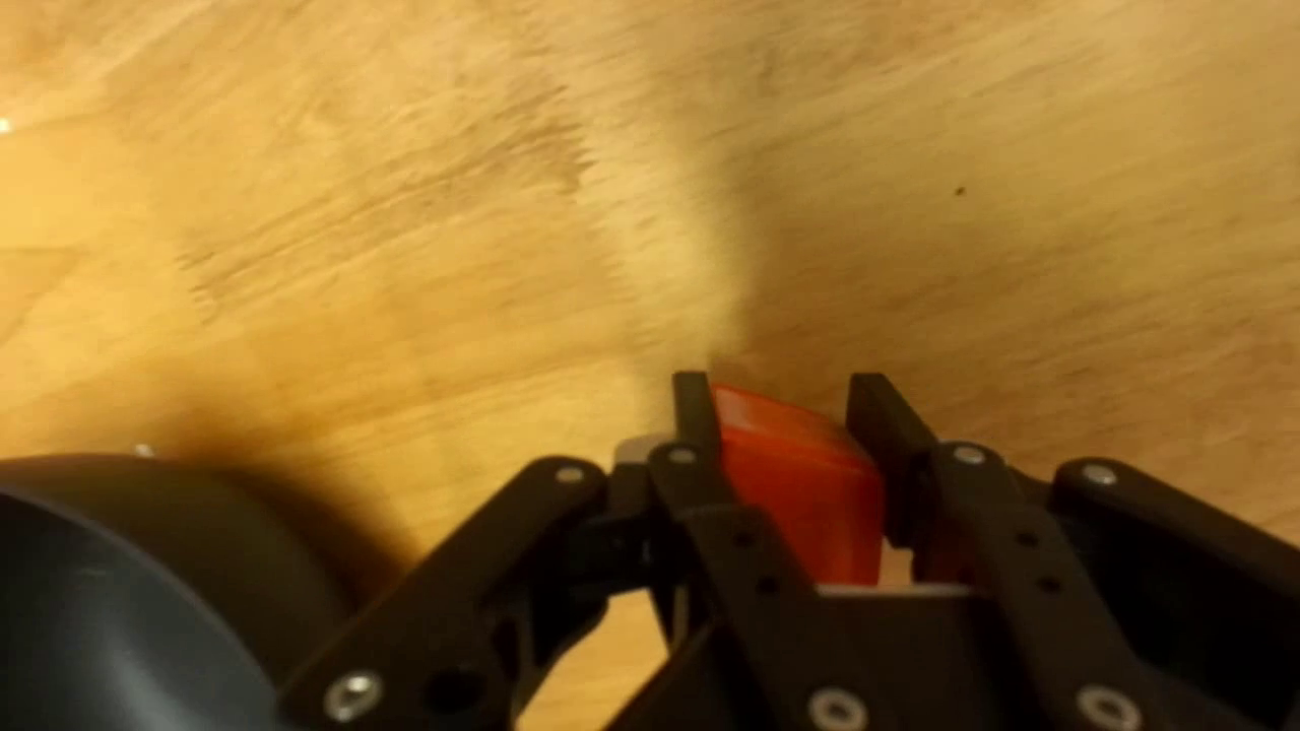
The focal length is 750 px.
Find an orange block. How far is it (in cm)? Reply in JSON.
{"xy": [806, 497], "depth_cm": 14.3}
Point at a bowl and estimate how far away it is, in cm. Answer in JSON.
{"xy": [112, 619], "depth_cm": 26.5}
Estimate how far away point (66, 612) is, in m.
0.26
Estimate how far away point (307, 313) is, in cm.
21.7
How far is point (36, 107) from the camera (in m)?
0.22
